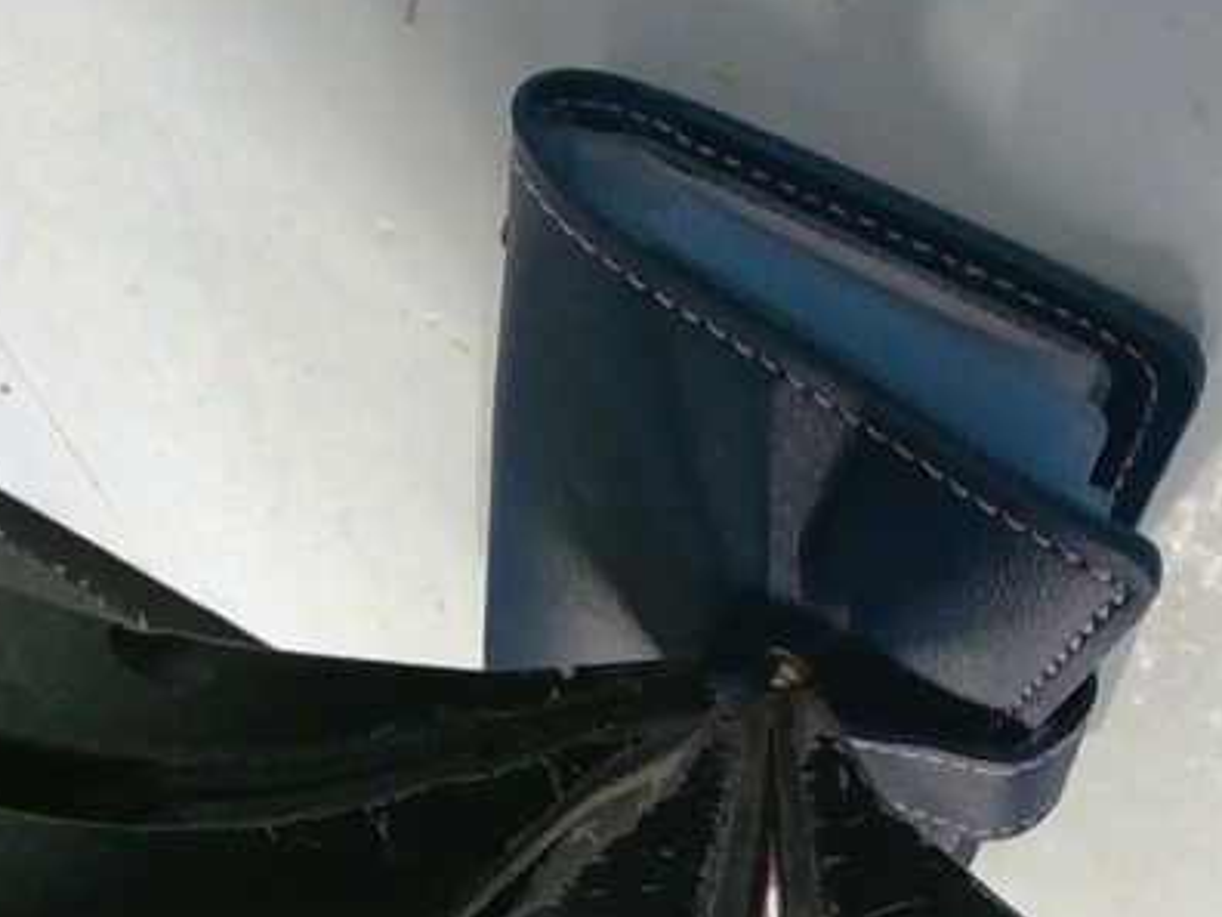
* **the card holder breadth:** 7.6 cm.
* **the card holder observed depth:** 12.9 cm.
